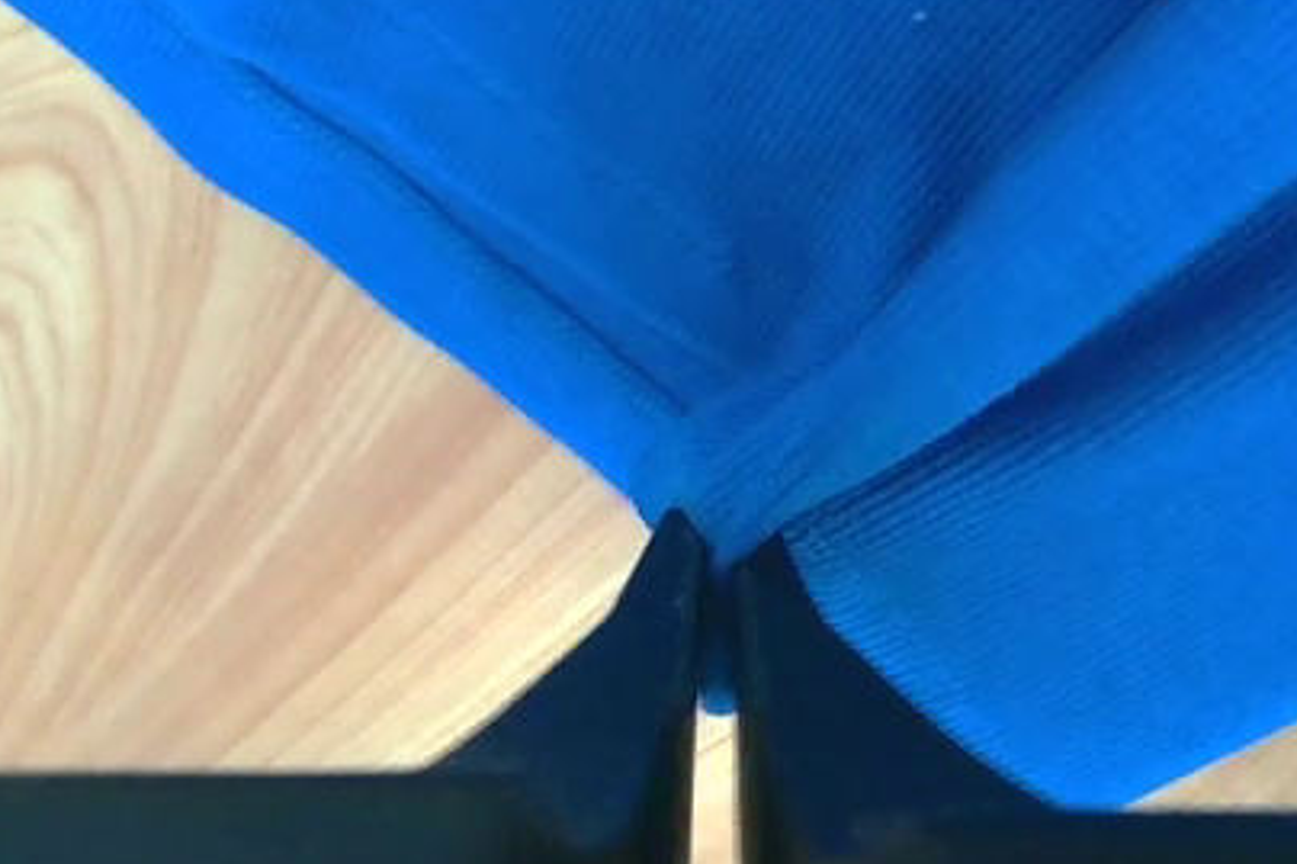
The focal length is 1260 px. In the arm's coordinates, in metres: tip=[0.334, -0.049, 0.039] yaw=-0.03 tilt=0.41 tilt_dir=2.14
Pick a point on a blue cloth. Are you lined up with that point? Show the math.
Blue cloth: pixel (1051, 101)
Going straight down, the gripper lands at: (767, 429)
Offset right in the image ≈ 0.032 m
Offset up in the image ≈ 0.050 m
Image right, in the arm's axes = (cos(yaw), sin(yaw)) = (cos(-0.03), sin(-0.03)) = (1.000, -0.030)
Image up, in the arm's axes = (-sin(yaw), cos(yaw)) = (0.030, 1.000)
Move = offset right * image right + offset up * image up = 0.032 * (1.000, -0.030) + 0.050 * (0.030, 1.000) = (0.034, 0.049) m
Target = tip + move = (0.334, -0.049) + (0.034, 0.049) = (0.368, 0.000) m
Distance to move = sqrt(0.034^2 + 0.049^2) = 0.060 m
Lined up (within 0.02 m)? 0.060 >= 0.02, so no
